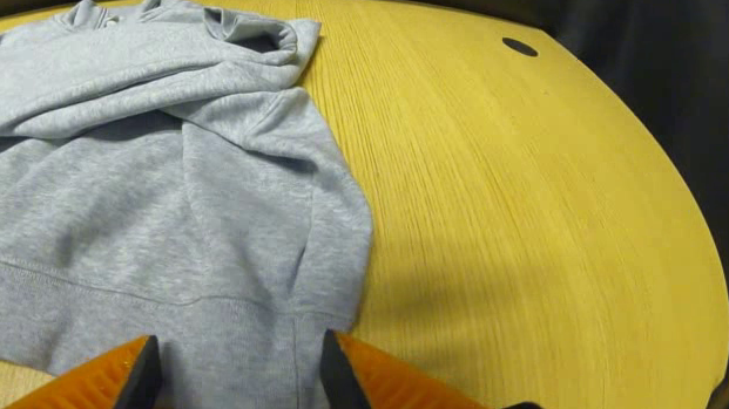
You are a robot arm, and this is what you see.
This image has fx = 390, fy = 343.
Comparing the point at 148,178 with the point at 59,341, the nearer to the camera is the point at 59,341.
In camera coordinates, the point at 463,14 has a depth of twenty-one inches.
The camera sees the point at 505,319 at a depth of seven inches.
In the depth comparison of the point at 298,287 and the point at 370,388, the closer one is the point at 370,388.
